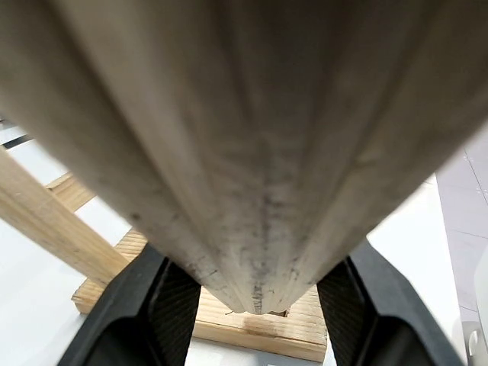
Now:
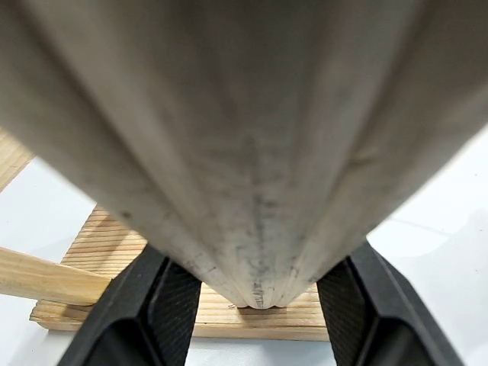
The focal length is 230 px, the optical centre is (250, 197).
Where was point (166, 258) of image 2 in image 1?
on the gripper
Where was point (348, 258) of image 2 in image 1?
on the gripper
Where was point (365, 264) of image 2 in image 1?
on the gripper
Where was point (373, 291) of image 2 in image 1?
on the gripper
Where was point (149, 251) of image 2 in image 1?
on the gripper
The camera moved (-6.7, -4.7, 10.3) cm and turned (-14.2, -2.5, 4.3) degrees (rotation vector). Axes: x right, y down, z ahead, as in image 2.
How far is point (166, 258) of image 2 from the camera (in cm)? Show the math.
Match in image 1: it moves with the camera, so can't triangulate
Depth by eye ≈ 6.6 cm
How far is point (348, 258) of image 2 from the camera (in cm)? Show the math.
Match in image 1: it moves with the camera, so can't triangulate
Depth by eye ≈ 6.5 cm
